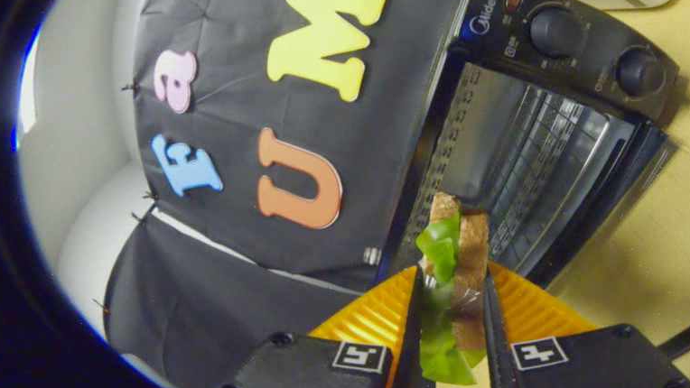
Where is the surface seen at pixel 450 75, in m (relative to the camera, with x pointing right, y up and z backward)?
(0.061, 0.081, -0.153)

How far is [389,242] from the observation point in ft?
0.890

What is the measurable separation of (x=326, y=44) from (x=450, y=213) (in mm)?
675

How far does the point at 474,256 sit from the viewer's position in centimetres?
11.9

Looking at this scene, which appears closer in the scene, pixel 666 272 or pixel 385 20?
pixel 666 272

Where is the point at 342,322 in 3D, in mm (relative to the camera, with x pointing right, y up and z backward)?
(-5, -55, -101)

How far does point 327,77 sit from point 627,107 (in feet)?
2.230

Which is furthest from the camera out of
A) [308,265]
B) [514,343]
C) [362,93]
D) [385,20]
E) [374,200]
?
[308,265]

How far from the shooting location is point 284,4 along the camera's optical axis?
0.614m

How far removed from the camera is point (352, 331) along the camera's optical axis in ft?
0.310

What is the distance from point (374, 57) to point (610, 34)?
59.6 centimetres

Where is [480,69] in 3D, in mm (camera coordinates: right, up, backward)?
(84, 91, -155)

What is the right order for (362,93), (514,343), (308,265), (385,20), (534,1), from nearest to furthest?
(514,343), (534,1), (385,20), (362,93), (308,265)

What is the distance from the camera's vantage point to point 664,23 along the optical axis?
9.4cm

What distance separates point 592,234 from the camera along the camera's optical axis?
0.187m

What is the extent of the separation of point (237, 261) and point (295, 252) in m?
0.277

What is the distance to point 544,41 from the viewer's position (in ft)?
0.377

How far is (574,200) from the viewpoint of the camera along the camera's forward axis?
0.672ft

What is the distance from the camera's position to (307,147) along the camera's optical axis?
0.810 meters

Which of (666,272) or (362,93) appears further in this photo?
(362,93)

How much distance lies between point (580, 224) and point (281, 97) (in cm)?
77.6

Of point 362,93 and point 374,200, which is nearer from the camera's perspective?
point 362,93

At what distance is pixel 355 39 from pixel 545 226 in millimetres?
620
